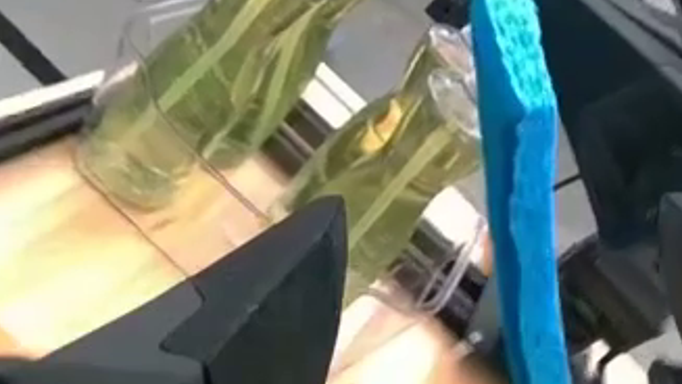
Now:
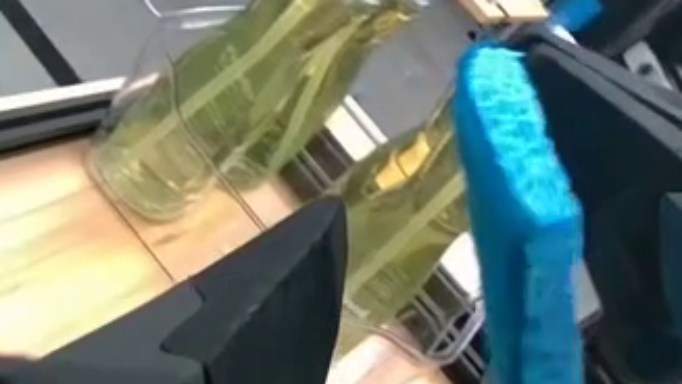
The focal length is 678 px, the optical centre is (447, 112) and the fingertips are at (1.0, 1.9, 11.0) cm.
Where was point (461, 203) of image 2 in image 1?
[440, 161]
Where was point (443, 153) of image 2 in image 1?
[414, 119]
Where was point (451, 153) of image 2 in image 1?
[422, 117]
